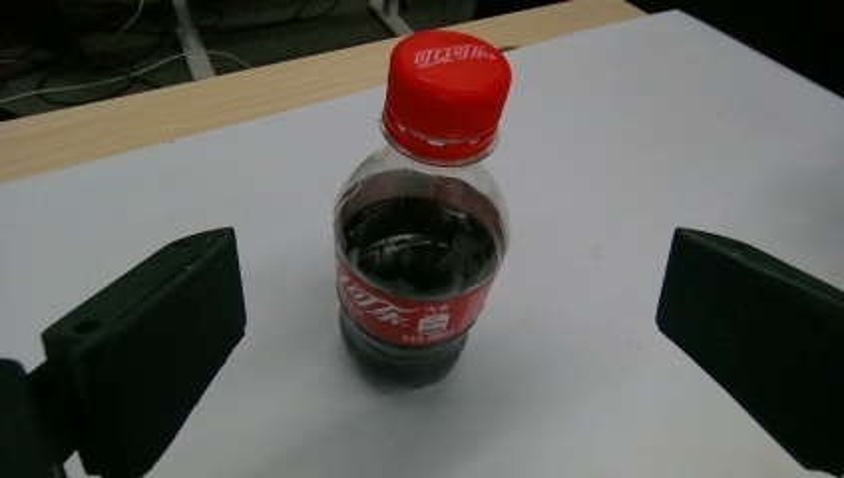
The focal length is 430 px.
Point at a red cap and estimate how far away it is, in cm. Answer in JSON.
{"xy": [448, 68], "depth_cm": 11.6}
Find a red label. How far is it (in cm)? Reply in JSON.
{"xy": [411, 323], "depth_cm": 15.1}
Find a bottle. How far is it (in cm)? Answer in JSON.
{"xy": [421, 212], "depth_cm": 13.8}
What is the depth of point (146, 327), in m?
0.063
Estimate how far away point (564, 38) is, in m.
0.455
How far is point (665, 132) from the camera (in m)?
0.373
